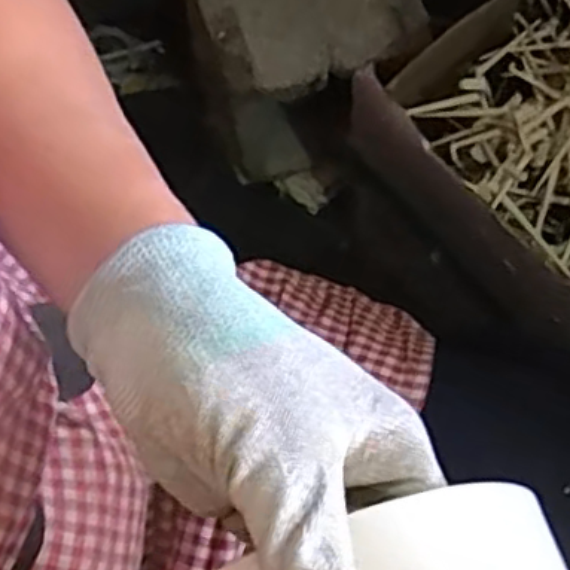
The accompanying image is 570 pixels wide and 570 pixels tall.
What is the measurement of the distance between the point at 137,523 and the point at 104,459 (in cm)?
3.4

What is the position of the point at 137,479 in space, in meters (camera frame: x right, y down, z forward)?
(-0.063, 0.085, 0.382)

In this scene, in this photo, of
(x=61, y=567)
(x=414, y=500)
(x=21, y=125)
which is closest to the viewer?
(x=414, y=500)

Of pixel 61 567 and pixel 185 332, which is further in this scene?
pixel 61 567

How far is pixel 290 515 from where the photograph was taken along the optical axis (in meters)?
0.224

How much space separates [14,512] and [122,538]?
7.5 cm

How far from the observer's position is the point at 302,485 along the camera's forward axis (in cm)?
22.7

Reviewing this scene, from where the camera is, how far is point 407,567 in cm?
23.4

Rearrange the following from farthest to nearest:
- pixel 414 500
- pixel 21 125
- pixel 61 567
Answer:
pixel 61 567 → pixel 21 125 → pixel 414 500

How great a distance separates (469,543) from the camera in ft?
0.789

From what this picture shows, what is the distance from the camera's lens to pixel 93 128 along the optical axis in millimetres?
313

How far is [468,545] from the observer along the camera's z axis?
9.45 inches

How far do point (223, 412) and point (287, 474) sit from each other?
2.5cm

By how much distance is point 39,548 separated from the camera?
34.2cm

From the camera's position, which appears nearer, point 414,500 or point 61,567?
point 414,500

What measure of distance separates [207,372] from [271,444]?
0.028m

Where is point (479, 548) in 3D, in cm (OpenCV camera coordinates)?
(5.6, 7.5, 24.1)

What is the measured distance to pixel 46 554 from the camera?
1.135ft

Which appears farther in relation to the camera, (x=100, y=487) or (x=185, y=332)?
(x=100, y=487)

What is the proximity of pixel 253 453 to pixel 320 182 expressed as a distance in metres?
0.697

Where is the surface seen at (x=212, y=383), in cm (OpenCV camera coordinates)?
(-2.0, 2.7, 24.1)

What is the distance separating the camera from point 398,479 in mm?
251

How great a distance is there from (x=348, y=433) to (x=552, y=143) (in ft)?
1.599
